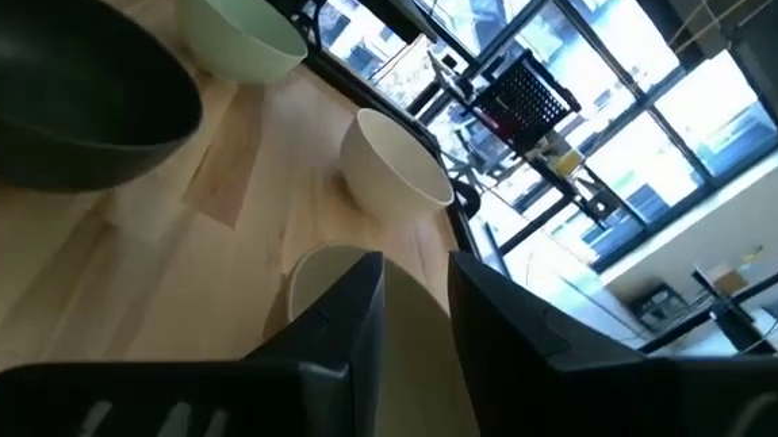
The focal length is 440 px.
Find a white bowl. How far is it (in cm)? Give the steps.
Pixel: (397, 180)
Edge pixels: (348, 132), (429, 213)
Size in pixels = sqrt((429 - 348)^2 + (213 - 132)^2) = 115 px
Physical size: about 12.5 cm
Distance = focal length * physical size / size in pixels = 440 * 12.5 / 115 = 47.8 cm
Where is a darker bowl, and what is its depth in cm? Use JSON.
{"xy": [69, 100], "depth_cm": 29.2}
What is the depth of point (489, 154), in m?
4.01
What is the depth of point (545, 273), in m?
3.93
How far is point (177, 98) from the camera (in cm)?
29.4
